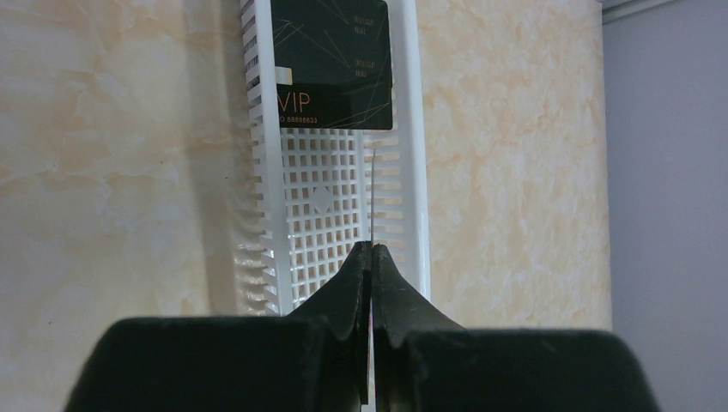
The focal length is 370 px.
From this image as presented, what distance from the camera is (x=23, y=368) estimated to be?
145 mm

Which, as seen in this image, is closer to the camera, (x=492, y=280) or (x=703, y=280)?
(x=492, y=280)

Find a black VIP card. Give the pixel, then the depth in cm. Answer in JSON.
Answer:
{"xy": [335, 69], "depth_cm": 20.9}

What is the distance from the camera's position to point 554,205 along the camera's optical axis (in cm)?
46.5

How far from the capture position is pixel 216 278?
19.3cm

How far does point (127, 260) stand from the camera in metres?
0.167

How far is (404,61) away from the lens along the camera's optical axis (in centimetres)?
22.9

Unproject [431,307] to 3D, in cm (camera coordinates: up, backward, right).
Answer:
(-2.3, -8.4, 1.4)

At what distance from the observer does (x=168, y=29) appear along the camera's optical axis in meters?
0.176

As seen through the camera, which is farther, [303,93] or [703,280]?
[703,280]

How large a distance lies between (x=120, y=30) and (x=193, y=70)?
3.3cm

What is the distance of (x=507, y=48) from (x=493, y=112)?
0.076 m

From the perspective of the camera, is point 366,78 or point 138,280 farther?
point 366,78

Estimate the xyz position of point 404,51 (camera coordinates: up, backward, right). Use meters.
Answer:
(0.096, -0.228, 0.021)

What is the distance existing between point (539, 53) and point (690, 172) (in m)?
0.345

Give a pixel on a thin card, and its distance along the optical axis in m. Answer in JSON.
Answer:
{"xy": [373, 193], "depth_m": 0.257}

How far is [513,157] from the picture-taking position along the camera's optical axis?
0.394 meters

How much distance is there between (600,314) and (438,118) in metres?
0.489

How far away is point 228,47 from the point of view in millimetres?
195
